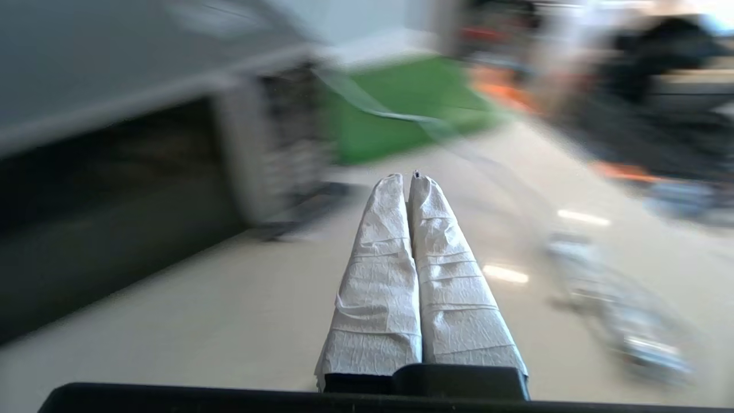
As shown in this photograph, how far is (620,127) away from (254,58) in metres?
1.08

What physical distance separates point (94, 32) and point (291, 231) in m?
0.36

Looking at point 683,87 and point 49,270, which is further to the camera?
point 683,87

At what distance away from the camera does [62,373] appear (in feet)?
1.49

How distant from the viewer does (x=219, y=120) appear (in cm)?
40.7

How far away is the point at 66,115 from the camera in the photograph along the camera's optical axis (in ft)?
1.15

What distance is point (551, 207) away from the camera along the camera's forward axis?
624 millimetres

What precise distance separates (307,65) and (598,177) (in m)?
0.56

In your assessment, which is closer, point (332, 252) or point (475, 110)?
point (332, 252)

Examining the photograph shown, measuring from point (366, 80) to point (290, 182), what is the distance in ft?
1.38

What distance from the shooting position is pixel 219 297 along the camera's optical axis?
524 mm

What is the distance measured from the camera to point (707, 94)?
2.865 ft

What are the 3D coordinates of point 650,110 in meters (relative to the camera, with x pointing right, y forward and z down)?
(0.762, 0.983, -0.262)

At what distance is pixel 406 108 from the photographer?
787 mm

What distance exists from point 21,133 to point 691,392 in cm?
77.2

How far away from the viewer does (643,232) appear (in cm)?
59.3

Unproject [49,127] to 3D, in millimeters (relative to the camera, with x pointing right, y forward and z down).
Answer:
(-293, 340, -74)

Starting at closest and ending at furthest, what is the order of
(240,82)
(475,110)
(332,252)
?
(240,82)
(332,252)
(475,110)

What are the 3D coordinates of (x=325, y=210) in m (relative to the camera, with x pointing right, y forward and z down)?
(-0.067, 0.597, 0.005)

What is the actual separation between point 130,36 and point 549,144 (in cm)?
71.1

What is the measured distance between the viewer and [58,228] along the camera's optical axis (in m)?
0.38

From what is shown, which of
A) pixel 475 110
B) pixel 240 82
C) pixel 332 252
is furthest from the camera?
pixel 475 110

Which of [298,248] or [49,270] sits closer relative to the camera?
[49,270]
